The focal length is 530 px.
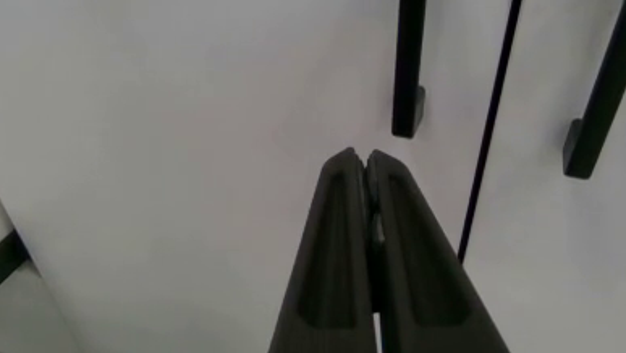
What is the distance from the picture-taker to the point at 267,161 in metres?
0.32

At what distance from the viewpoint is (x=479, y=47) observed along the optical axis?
0.790 feet

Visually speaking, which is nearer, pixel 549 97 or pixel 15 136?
pixel 549 97

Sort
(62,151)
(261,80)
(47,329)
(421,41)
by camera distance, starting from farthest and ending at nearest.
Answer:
(47,329) → (62,151) → (261,80) → (421,41)

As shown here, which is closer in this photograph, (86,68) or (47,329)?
(86,68)

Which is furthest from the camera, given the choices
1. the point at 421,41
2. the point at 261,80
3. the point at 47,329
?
the point at 47,329

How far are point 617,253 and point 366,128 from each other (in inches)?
6.12

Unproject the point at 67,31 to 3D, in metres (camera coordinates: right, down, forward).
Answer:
(-0.143, -0.084, 0.311)

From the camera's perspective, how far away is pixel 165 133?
33.7 cm

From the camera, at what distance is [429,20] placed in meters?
0.24

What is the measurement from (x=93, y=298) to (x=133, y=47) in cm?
30.7

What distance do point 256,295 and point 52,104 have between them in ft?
0.66

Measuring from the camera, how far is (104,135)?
0.36 meters

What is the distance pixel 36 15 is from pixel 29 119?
0.09 m

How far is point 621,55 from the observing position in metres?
0.20

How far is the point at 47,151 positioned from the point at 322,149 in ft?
0.71

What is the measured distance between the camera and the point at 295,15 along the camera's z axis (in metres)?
0.26

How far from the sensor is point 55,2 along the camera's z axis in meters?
0.30

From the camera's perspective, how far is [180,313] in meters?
0.47

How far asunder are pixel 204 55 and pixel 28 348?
0.55 metres

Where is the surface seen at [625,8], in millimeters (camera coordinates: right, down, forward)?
(114, -61, 189)

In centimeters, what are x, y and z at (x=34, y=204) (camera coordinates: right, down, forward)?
(-23.1, 2.4, 44.2)

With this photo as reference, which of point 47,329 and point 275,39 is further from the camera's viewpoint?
point 47,329
